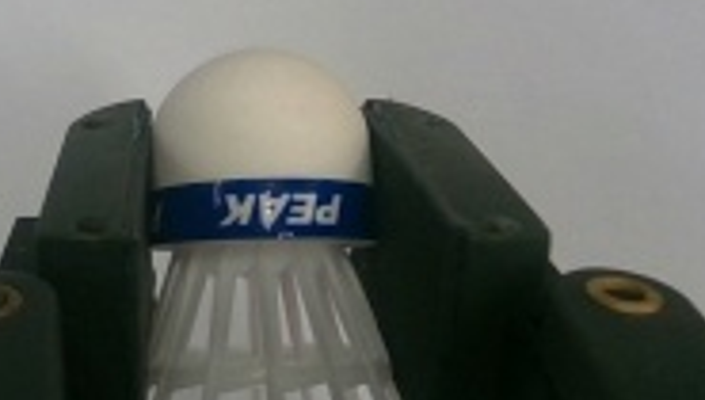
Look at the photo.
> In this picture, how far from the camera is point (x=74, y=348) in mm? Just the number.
80
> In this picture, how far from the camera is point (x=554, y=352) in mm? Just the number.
81
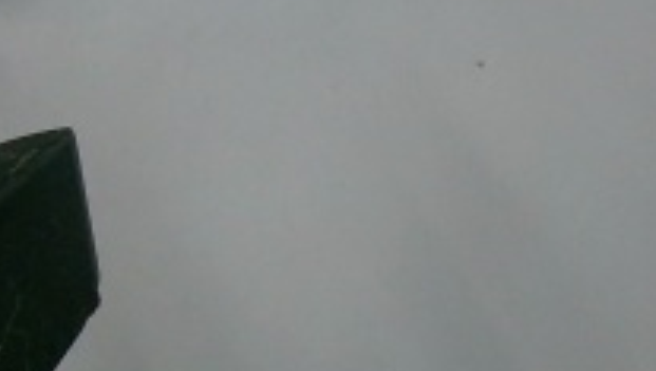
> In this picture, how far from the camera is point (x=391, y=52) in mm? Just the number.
230
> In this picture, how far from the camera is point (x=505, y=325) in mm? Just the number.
191
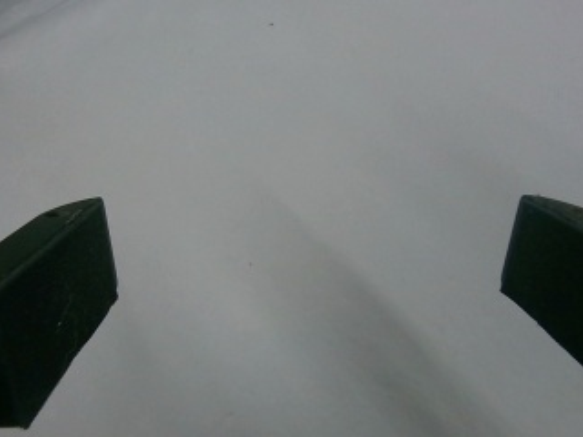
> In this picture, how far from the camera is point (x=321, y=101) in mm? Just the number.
201
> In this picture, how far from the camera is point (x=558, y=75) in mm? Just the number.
196
